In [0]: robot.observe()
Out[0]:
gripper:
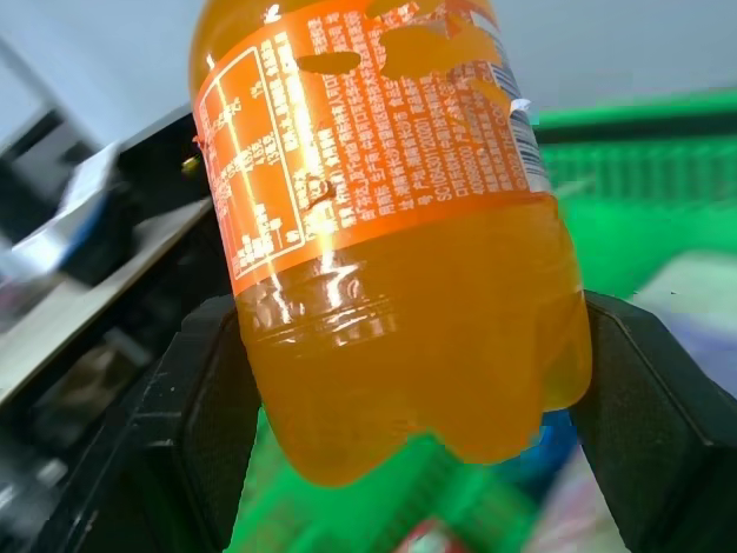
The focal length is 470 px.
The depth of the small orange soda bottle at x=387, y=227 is 6.7 centimeters.
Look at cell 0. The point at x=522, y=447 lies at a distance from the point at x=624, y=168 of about 29.7 centimeters.
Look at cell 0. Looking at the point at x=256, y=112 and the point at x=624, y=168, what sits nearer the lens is the point at x=256, y=112.
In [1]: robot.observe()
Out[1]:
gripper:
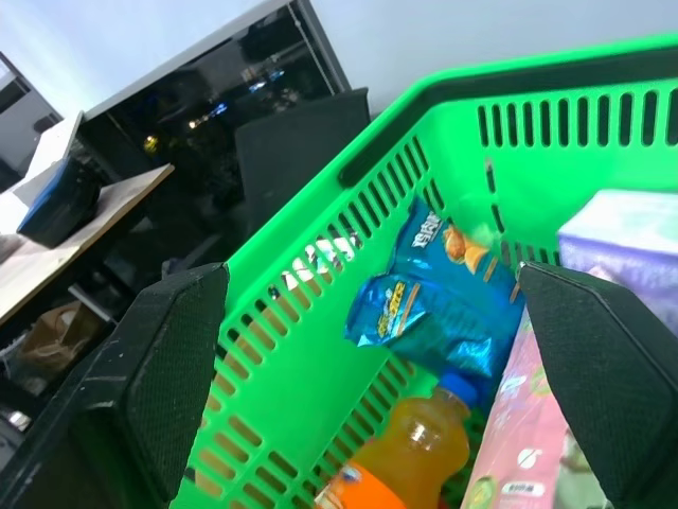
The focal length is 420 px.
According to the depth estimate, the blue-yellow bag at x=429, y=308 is 29.3 centimeters from the camera.
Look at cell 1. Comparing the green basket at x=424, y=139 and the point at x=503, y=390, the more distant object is the green basket at x=424, y=139.
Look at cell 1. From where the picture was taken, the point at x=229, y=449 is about 26.3 centimeters away.
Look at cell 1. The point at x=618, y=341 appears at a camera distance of 6.9 centimeters.
